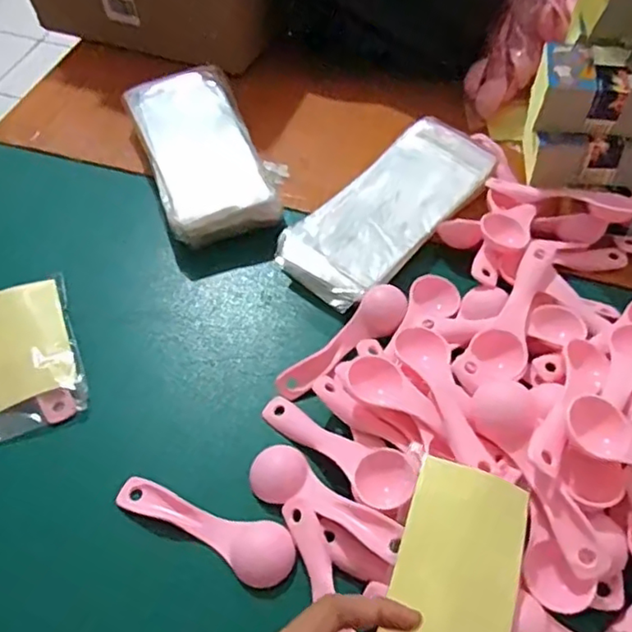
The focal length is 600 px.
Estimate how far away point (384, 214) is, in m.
0.469
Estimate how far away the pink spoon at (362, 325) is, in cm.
41.9
